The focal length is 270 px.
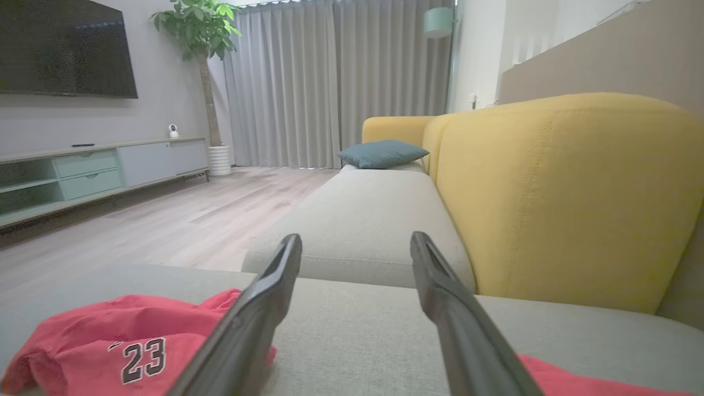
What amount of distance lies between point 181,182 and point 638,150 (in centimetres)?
362.1

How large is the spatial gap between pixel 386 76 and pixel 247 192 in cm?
226.8

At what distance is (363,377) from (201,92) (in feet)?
12.916

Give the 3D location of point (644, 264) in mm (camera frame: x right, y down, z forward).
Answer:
(497, 75, 440)

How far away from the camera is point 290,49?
3.460m

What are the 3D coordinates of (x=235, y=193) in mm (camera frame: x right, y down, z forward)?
(-1098, -246, 2528)

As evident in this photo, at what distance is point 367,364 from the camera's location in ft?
0.938

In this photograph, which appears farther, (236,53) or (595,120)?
(236,53)

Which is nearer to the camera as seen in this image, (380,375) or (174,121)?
(380,375)

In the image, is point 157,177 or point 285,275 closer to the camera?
point 285,275

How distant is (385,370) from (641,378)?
10.66 inches

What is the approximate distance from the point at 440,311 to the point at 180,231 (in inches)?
75.56

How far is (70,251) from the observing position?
1407mm

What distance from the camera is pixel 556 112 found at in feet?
1.449

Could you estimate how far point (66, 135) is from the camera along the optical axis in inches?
76.46

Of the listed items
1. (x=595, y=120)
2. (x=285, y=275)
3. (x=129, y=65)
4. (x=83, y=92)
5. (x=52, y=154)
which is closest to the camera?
(x=285, y=275)

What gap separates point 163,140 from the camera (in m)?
2.417

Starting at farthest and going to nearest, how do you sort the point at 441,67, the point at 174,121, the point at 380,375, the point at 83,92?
the point at 441,67 → the point at 174,121 → the point at 83,92 → the point at 380,375

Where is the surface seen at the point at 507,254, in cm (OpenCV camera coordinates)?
(29.4, 6.5, 51.3)

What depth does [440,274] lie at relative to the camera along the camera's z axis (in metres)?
0.087

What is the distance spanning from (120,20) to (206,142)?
1216 mm

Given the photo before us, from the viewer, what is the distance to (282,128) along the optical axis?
12.575ft

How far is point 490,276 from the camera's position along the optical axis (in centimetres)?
56.3
